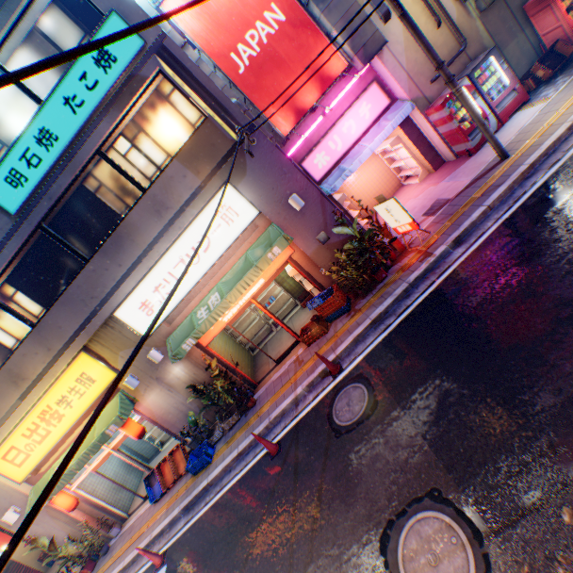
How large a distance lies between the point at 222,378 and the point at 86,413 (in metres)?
5.12

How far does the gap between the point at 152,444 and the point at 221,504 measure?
320 inches

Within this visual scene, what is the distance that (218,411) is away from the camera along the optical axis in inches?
392

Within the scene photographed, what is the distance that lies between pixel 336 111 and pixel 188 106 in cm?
513

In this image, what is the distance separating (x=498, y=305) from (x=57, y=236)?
11129 millimetres

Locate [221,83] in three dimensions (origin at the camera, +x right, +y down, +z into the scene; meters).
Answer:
(-2.00, -6.17, 9.12)

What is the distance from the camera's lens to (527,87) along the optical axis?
33.6 ft

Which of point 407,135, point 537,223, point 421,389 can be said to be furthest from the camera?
point 407,135

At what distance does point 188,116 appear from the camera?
8626mm

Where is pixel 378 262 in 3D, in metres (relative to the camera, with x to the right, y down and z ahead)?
(2.98, -0.79, 9.84)

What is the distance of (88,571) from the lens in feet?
35.9

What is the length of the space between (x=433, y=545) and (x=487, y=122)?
1158 centimetres

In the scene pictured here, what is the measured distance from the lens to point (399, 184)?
534 inches

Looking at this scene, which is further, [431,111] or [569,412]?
[431,111]

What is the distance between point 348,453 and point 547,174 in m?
7.84

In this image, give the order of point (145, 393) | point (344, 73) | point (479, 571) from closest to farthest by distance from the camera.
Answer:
point (479, 571)
point (344, 73)
point (145, 393)

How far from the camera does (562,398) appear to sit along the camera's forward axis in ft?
13.3

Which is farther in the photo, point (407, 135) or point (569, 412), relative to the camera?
point (407, 135)

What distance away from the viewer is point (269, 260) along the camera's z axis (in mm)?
8656

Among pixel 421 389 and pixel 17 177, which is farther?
pixel 17 177

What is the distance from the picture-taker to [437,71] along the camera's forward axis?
25.6ft

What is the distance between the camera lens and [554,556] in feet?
10.5

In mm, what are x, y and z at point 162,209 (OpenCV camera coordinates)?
(-3572, -2214, 8626)
